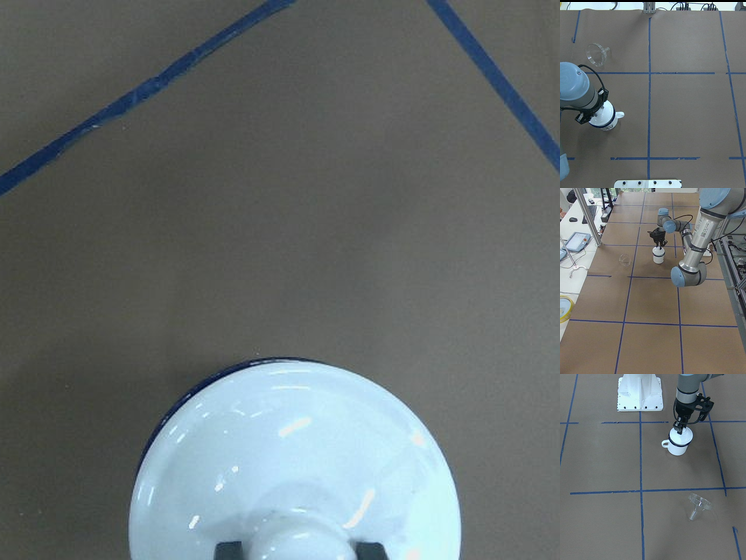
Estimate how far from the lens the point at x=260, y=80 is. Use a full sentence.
The camera is separated from the point at x=260, y=80 by 313 mm.
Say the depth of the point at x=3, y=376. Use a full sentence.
Measured from the camera, the point at x=3, y=376 is 289 mm away.
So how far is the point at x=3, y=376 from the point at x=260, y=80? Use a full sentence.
The point at x=3, y=376 and the point at x=260, y=80 are 220 mm apart.
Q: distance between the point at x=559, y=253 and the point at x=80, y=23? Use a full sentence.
Taking depth into account, the point at x=559, y=253 and the point at x=80, y=23 are 306 mm apart.
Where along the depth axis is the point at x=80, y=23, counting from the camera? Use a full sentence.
Along the camera's viewing axis, the point at x=80, y=23 is 311 mm out.
